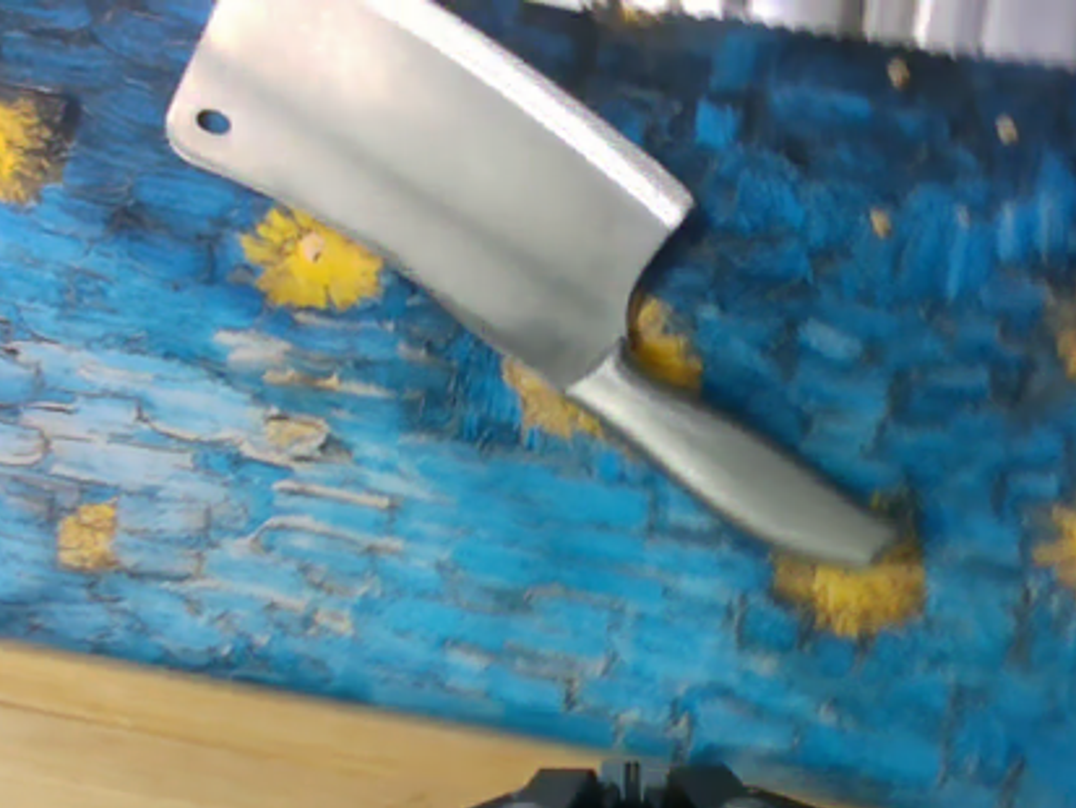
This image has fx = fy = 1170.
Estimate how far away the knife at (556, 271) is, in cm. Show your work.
Physical size ≈ 8.1 cm
Edge pixels: (504, 352), (637, 150)
Size in the image = √((637 - 504)² + (352 - 150)²) = 242 px
Distance from the camera = focal length · physical size / size in the image = 1170 · 8.1 / 242 = 39.2 cm
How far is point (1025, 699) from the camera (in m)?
0.399
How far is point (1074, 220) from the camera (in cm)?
39.8
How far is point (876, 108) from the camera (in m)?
0.397
